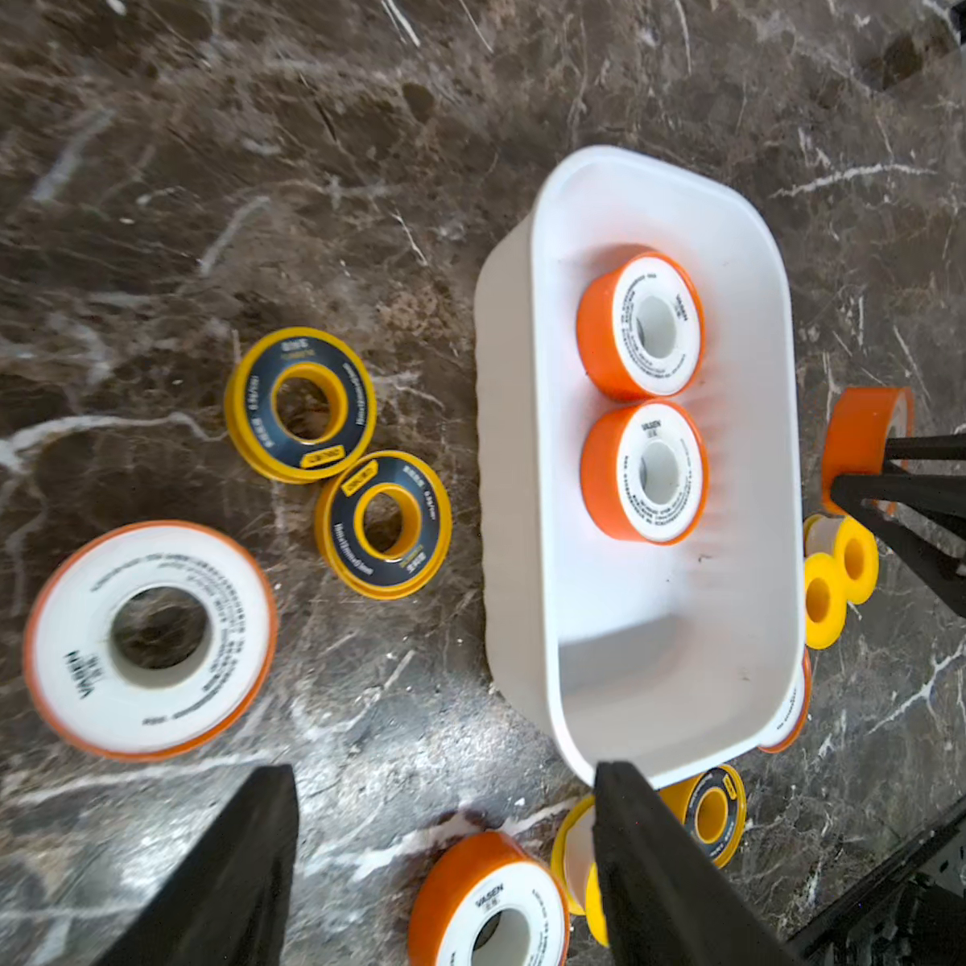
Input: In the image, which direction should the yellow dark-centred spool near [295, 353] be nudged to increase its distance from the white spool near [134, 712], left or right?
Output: right
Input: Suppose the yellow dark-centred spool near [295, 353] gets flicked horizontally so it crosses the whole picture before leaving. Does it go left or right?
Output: right
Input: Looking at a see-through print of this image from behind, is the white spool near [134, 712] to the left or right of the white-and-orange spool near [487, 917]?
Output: right
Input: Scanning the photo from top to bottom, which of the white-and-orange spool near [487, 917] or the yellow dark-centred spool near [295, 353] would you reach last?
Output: the white-and-orange spool
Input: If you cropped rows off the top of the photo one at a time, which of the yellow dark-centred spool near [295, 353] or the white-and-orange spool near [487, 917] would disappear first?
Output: the yellow dark-centred spool
